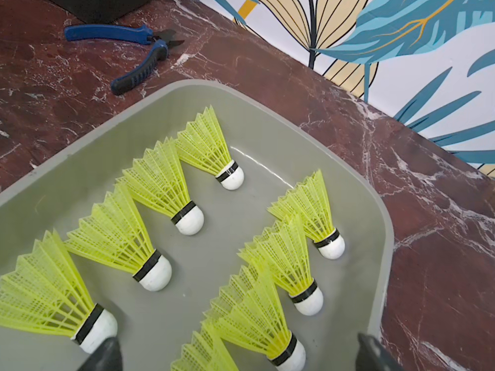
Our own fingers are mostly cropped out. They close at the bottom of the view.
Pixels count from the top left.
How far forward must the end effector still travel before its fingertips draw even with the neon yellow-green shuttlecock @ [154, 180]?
Roughly 0.186m ahead of the tips.
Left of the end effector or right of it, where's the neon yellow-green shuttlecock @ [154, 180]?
left
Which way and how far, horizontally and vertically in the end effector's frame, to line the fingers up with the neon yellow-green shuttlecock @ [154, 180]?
It's 0.073m left and 0.052m down.
